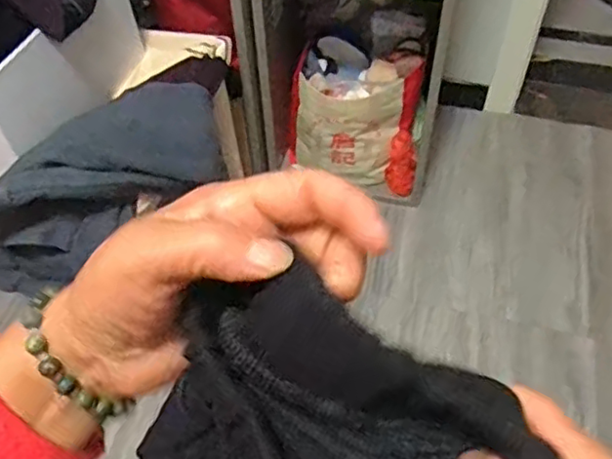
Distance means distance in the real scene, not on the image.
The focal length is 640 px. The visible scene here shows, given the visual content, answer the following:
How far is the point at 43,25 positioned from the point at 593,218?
1.177 meters

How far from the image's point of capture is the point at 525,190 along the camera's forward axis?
1.478 metres

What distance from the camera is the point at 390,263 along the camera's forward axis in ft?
4.290

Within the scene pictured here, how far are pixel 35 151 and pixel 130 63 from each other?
0.291 meters

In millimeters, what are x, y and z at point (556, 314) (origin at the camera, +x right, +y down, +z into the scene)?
(497, 168, 1239)

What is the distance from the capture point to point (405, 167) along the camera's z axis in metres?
1.392

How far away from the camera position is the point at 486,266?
133.0cm

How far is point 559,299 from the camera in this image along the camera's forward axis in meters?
1.266

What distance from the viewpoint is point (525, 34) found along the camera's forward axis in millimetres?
1459

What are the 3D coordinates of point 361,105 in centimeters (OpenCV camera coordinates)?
(11.0, -24.3, 124.6)

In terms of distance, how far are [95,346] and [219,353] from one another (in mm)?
48

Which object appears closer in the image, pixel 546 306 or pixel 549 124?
pixel 546 306

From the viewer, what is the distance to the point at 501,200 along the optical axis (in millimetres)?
1461

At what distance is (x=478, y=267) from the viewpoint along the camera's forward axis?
1328 mm

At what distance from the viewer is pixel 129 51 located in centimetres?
102.9

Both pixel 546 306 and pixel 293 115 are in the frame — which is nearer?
pixel 546 306

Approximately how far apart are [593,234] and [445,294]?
40.0 cm

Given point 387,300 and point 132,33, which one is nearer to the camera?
point 132,33

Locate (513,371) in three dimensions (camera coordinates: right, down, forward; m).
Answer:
(0.369, 0.253, 1.112)

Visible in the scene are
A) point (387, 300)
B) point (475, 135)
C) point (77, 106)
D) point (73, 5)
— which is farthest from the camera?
point (475, 135)

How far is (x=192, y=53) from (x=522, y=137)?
0.882m

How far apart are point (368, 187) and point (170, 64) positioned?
0.541 meters

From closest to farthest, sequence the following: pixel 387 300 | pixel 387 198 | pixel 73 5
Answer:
pixel 73 5 < pixel 387 300 < pixel 387 198
